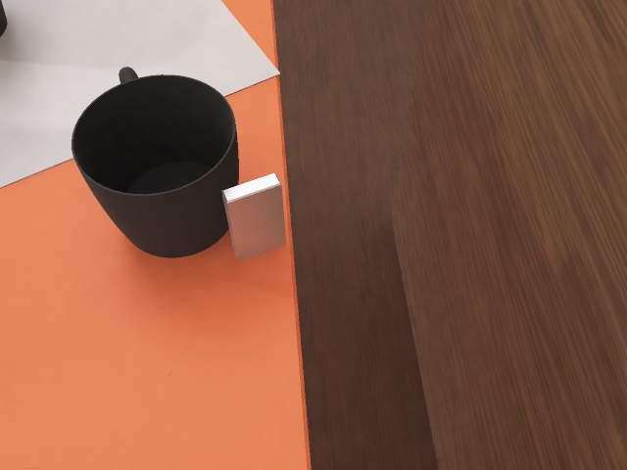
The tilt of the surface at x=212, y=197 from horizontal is 87 degrees.
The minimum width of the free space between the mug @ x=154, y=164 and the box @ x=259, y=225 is 0.2 inches.
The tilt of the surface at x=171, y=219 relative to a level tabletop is 86 degrees.
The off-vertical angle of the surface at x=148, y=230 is 6 degrees.
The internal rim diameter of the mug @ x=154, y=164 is 3.2 inches.
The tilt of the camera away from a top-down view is 34 degrees.
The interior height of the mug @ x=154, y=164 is 2.6 inches.
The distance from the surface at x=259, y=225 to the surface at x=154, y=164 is 3.8 inches.
